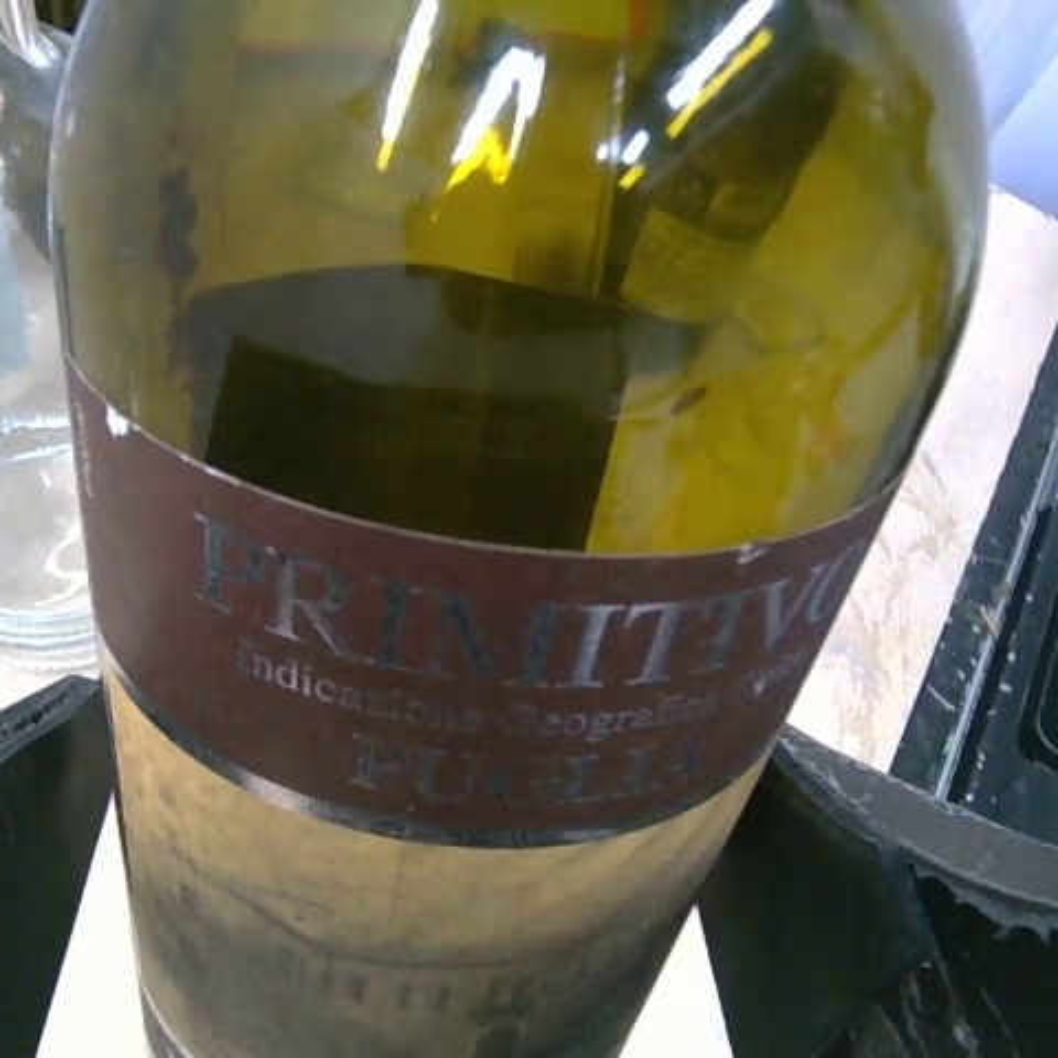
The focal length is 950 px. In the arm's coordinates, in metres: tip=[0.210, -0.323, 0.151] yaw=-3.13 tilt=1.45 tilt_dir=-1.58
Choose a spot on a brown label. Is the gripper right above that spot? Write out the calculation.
Brown label: pixel (452, 693)
Going straight down, the gripper lands at: (323, 919)
Error right in the picture ~ -0.003 m
Error up in the picture ~ -0.036 m, ignoring height (the point only appears above the landing spot because of the viewpoint)
Picture right, in the arm's axes = (cos(yaw), sin(yaw)) = (cos(-3.13), sin(-3.13)) = (-1.000, -0.012)
Picture up, in the arm's axes = (-sin(yaw), cos(yaw)) = (0.012, -1.000)
Move = error right * picture right + error up * picture up = -0.003 * (-1.000, -0.012) + (-0.036) * (0.012, -1.000) = (0.003, 0.036) m
Goal = tip + move = (0.210, -0.323) + (0.003, 0.036) = (0.213, -0.287) m
Length of the move = sqrt(0.003**2 + 0.036**2) = 0.036 m
Lined up (within 0.02 m)? 0.036 >= 0.02, so no
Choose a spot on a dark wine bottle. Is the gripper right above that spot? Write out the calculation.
Dark wine bottle: pixel (516, 258)
Going straight down, the gripper lands at: (323, 919)
Error right in the picture ~ -0.004 m
Error up in the picture ~ -0.021 m, ignoring height (the point only appears above the landing spot because of the viewpoint)
Picture right, in the arm's axes = (cos(yaw), sin(yaw)) = (cos(-3.13), sin(-3.13)) = (-1.000, -0.012)
Picture up, in the arm's axes = (-sin(yaw), cos(yaw)) = (0.012, -1.000)
Move = error right * picture right + error up * picture up = -0.004 * (-1.000, -0.012) + (-0.021) * (0.012, -1.000) = (0.004, 0.021) m
Goal = tip + move = (0.210, -0.323) + (0.004, 0.021) = (0.214, -0.302) m
Length of the move = sqrt(0.004**2 + 0.021**2) = 0.021 m
Lined up (within 0.02 m)? 0.021 >= 0.02, so no
